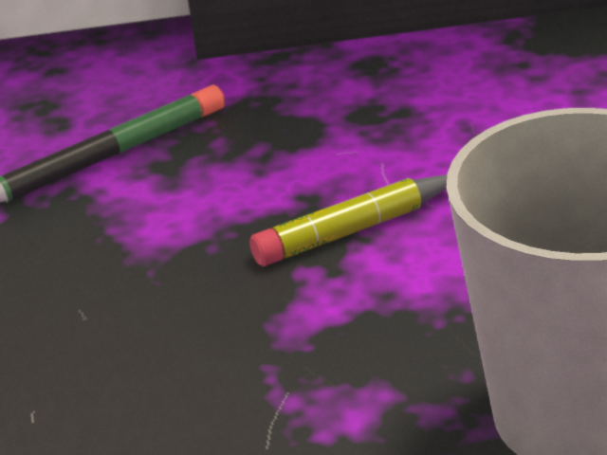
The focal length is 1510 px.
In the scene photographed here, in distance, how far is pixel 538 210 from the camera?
459 millimetres

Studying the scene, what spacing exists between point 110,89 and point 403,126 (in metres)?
0.135

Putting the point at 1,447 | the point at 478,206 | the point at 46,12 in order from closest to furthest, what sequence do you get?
the point at 478,206
the point at 1,447
the point at 46,12

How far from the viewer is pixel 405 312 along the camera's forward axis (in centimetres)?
51.7

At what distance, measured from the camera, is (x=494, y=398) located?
452 millimetres

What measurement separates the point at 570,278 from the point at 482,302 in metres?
0.036

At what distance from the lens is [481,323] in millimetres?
432

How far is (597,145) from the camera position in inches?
17.66

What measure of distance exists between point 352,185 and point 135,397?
136 mm

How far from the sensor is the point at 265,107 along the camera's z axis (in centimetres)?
63.6

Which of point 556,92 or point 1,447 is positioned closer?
point 1,447

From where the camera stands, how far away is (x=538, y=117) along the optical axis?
0.445 m

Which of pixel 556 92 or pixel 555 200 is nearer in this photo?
pixel 555 200

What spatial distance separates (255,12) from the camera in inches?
26.15

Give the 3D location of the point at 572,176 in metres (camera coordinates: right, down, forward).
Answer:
(0.081, -0.015, 0.455)

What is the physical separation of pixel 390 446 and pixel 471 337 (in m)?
0.057

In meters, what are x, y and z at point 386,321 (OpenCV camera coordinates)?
(0.028, 0.032, 0.514)

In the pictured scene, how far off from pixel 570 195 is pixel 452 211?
0.058 metres

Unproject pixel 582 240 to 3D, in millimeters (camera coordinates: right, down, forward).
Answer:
(86, 4, 465)

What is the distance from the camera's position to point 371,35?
0.676 metres

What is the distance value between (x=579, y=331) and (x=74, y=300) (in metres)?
0.205

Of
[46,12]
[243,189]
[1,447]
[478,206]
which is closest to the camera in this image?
[478,206]
